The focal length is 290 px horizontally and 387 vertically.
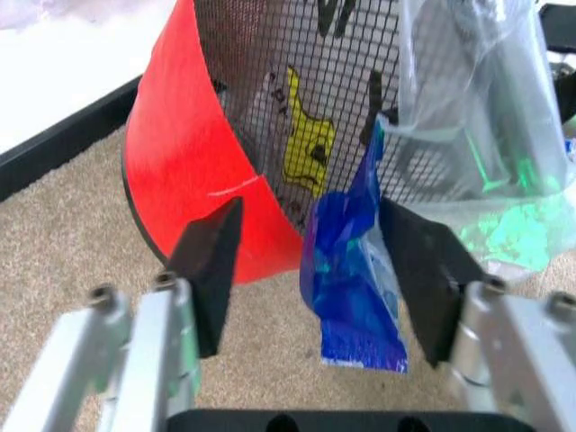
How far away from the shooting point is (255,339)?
0.394 meters

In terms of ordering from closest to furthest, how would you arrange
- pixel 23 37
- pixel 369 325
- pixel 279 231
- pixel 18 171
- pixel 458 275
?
pixel 458 275
pixel 369 325
pixel 279 231
pixel 23 37
pixel 18 171

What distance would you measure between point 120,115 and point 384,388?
48.3 centimetres

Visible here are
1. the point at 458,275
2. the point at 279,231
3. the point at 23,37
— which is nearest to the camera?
the point at 458,275

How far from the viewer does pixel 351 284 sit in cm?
14.0

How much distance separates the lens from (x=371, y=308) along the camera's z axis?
139 mm

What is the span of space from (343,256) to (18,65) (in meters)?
0.369

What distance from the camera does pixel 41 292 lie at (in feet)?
1.175

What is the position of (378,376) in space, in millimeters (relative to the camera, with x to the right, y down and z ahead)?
(132, 170, 417)

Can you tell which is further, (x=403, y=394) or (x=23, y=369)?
(x=403, y=394)

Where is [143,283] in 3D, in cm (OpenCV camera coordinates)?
(-19.0, 6.5, 38.7)

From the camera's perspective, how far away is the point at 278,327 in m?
0.407

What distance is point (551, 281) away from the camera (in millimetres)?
531

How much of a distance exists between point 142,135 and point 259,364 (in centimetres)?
27.1

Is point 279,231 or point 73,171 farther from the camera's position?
point 73,171

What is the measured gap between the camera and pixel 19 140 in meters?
0.343

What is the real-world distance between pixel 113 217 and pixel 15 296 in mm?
125

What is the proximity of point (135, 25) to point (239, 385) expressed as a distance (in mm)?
365

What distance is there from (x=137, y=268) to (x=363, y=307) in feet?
1.138

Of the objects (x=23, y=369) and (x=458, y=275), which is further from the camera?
(x=23, y=369)

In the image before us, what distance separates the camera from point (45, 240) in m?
0.376

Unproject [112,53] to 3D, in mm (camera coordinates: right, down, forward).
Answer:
(-217, -153, 362)

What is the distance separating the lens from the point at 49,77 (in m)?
0.328
